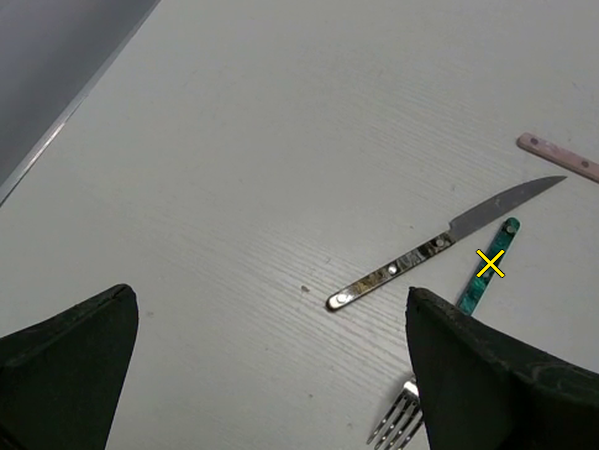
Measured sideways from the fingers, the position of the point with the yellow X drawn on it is 16.5 centimetres right.
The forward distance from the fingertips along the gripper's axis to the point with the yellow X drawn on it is 14.7 centimetres.
